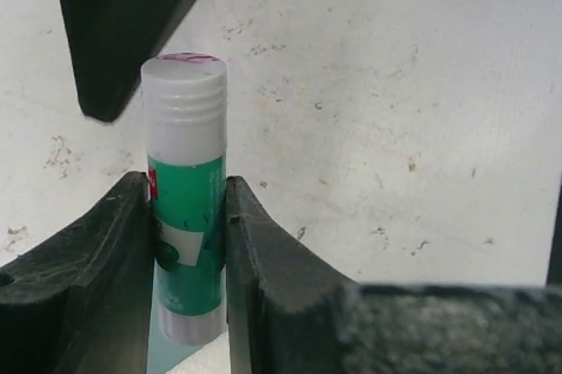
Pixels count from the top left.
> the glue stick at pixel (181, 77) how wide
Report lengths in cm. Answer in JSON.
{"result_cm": 1.7}
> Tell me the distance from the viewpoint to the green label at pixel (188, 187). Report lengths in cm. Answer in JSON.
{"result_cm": 12.1}
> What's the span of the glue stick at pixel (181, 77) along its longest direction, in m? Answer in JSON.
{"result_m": 0.075}
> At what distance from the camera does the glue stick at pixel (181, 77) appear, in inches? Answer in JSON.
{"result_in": 4.5}
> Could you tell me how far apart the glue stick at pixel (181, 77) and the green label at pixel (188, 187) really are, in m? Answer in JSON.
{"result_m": 0.026}
